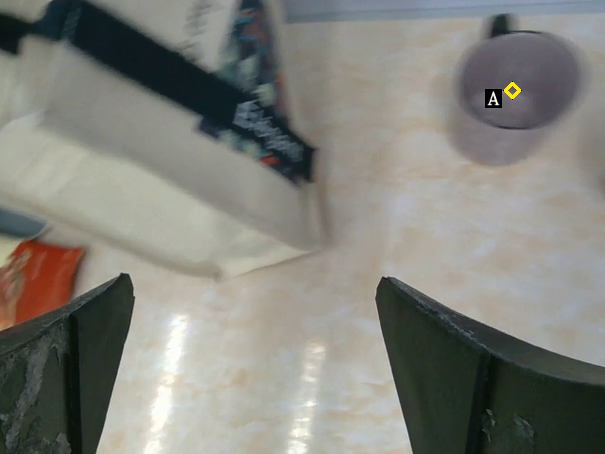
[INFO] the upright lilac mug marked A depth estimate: 0.395m
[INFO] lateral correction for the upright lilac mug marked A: right
